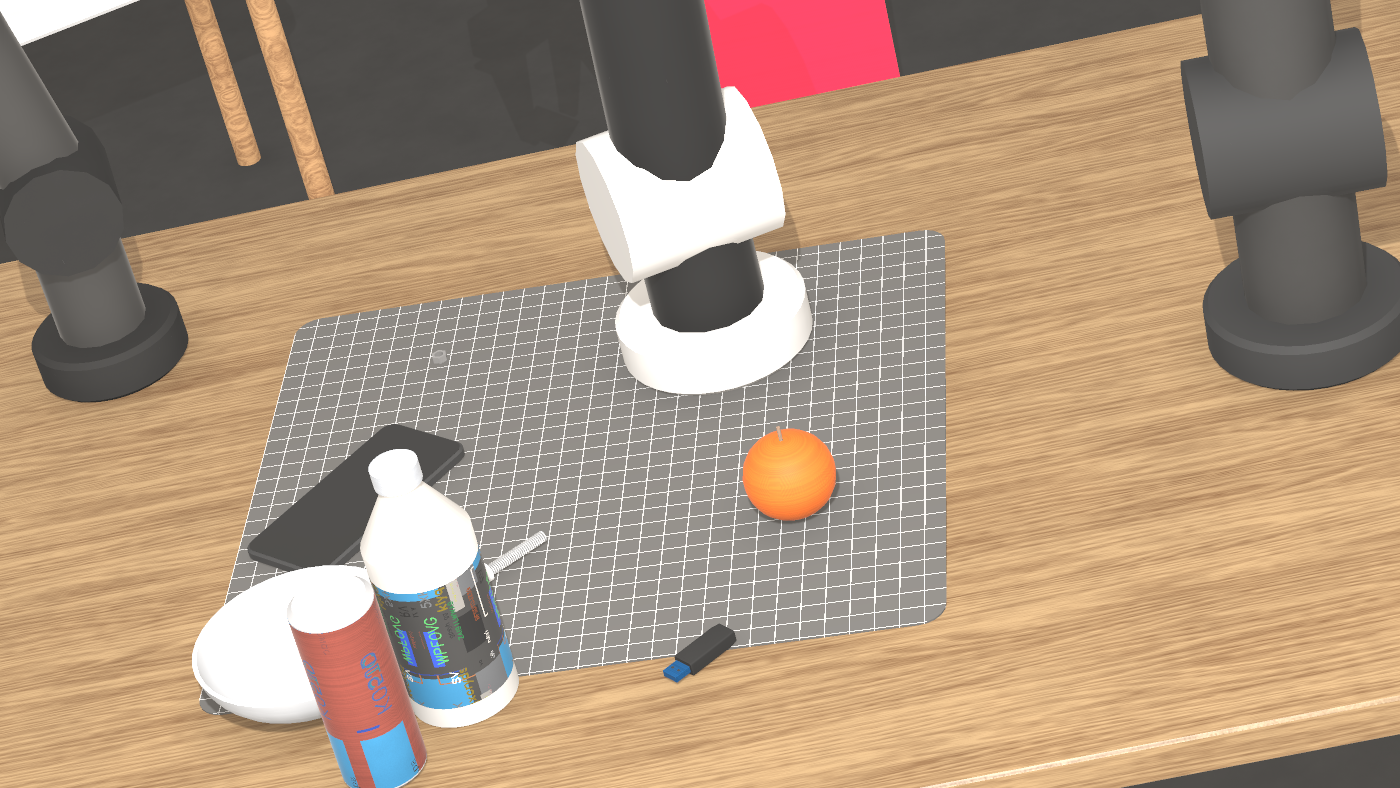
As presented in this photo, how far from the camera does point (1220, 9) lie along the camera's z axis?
217.4 centimetres

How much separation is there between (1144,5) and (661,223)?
1811 mm

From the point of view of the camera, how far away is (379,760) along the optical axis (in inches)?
83.43

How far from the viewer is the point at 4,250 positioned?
412.7 centimetres

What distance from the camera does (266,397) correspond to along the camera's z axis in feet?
8.29

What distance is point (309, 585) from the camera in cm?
209.7

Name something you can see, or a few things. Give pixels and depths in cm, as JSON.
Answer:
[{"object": "can", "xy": [357, 682], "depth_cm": 208.6}, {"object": "plug", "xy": [701, 652], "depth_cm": 216.8}]

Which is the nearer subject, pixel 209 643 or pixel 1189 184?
pixel 209 643

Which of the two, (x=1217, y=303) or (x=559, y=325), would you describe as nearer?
(x=1217, y=303)

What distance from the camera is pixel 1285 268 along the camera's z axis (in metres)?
2.25

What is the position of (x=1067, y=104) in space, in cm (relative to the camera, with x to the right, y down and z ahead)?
(27.2, -21.4, 262.8)

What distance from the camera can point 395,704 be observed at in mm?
2110

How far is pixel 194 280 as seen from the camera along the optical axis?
2683 mm

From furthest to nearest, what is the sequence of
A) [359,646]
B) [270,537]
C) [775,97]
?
[775,97], [270,537], [359,646]

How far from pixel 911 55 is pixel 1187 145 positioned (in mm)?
1530

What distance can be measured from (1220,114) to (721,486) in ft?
1.34

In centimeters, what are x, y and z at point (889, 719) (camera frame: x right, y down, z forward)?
(11.2, 19.2, 209.7)

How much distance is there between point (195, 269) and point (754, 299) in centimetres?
50.4
